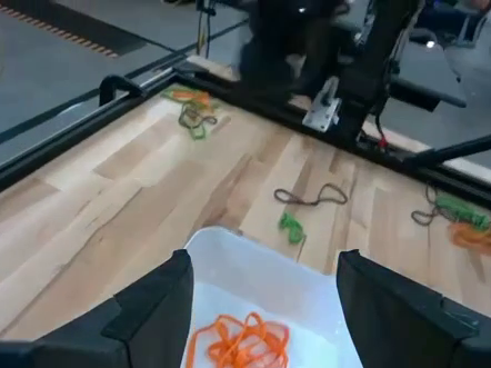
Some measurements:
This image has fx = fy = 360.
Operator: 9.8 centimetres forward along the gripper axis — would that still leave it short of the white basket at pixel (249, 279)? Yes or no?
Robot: yes
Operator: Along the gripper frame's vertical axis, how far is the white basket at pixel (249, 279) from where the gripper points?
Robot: down 14.8 centimetres
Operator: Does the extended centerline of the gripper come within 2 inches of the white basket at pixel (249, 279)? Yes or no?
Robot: no
